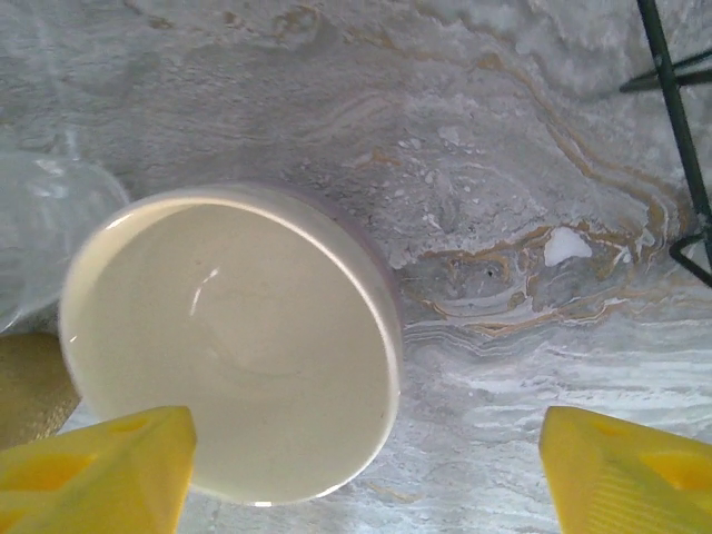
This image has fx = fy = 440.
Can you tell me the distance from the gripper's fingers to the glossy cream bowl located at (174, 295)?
0.119 m.
